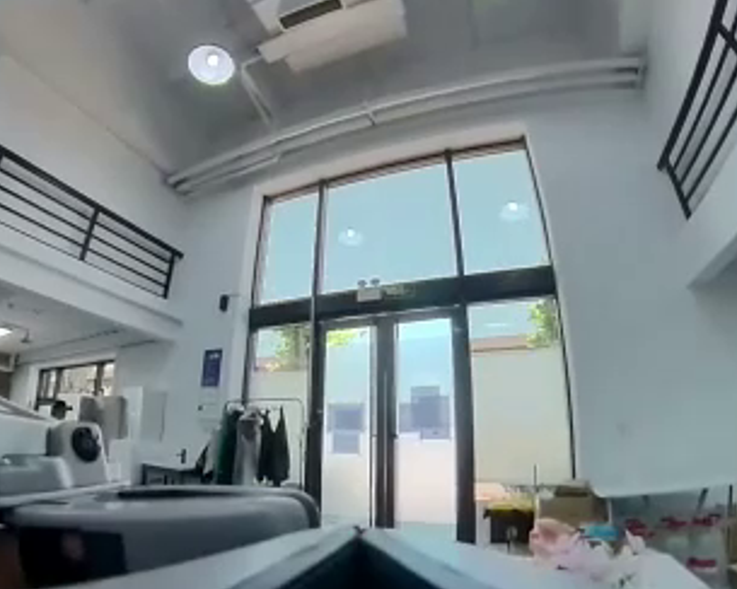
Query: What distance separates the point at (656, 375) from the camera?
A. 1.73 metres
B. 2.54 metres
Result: B
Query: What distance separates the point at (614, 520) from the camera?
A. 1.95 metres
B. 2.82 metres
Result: A
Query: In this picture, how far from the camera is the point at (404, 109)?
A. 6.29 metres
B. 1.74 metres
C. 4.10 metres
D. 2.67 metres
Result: C
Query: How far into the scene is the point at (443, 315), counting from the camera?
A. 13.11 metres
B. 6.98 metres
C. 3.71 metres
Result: C
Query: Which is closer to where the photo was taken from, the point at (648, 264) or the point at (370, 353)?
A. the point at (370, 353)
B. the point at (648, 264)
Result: B
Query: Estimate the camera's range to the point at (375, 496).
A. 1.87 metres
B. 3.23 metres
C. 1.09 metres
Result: B
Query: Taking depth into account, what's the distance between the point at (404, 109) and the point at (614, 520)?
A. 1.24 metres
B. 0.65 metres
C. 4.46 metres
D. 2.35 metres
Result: C
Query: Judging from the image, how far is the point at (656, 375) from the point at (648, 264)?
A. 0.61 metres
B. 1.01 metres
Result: B
